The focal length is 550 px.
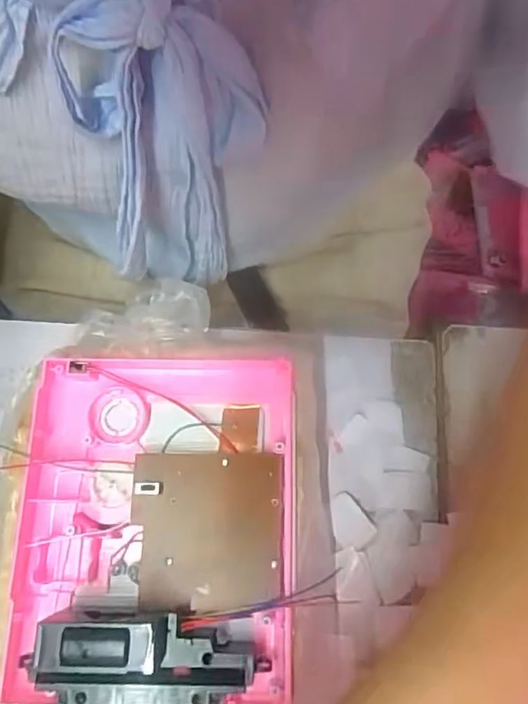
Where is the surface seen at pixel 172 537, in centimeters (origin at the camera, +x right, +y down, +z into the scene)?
(-4.5, 9.1, 27.0)

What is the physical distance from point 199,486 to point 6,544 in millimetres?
98

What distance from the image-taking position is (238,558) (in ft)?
0.874

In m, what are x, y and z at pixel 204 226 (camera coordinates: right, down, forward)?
(-0.032, -0.067, 0.297)

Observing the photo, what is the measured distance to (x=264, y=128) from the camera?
241 mm

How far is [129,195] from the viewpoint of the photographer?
26.6 cm

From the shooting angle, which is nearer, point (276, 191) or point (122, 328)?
point (276, 191)

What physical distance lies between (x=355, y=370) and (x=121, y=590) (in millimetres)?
175

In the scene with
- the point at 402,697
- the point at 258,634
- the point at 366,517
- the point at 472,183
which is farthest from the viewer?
the point at 472,183

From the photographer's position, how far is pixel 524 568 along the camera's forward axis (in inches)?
6.85

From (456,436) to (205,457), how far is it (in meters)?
0.139

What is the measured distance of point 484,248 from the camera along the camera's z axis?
28.39 inches

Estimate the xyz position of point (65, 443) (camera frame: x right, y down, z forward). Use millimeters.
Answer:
(-105, 48, 291)

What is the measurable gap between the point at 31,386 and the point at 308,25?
8.70 inches

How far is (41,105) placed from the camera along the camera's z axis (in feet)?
0.802

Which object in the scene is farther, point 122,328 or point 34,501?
point 122,328

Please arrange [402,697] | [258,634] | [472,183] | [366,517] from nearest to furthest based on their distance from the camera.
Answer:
[402,697], [258,634], [366,517], [472,183]

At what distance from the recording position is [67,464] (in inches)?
11.34

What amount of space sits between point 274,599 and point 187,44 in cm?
24.1

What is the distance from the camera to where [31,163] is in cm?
27.2

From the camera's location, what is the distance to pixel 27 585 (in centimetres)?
26.7

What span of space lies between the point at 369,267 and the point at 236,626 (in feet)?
0.915

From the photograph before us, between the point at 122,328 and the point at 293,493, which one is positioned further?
the point at 122,328
